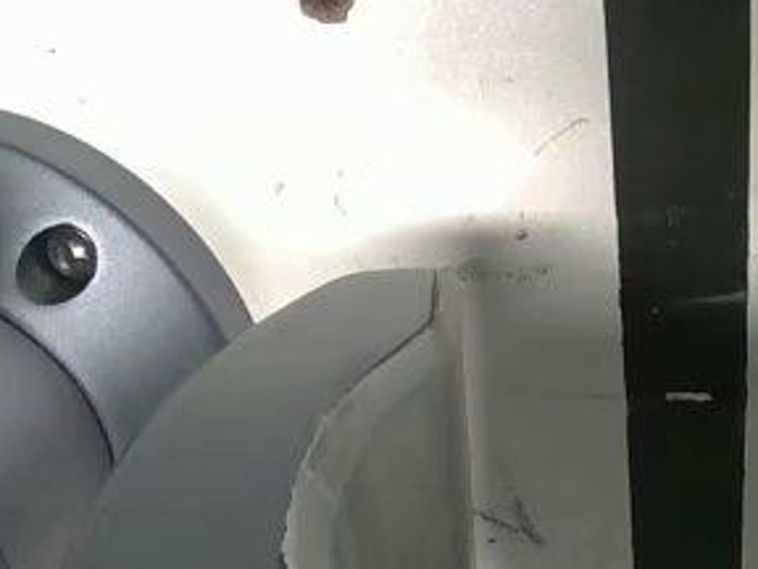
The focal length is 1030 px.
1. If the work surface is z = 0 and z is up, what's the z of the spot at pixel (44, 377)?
about 2.6cm
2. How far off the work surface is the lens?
about 15.2cm
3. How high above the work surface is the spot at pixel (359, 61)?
about 0.0cm
